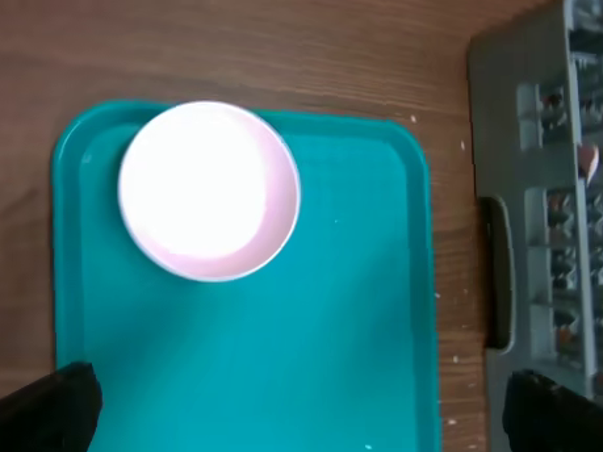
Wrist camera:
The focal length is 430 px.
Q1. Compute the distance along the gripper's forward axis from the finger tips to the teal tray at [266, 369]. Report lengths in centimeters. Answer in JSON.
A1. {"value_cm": 18.8}

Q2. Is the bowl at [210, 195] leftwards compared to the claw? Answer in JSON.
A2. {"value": true}

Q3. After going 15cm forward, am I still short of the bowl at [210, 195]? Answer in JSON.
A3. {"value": true}

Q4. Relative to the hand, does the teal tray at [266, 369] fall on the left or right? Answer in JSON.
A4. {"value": "left"}

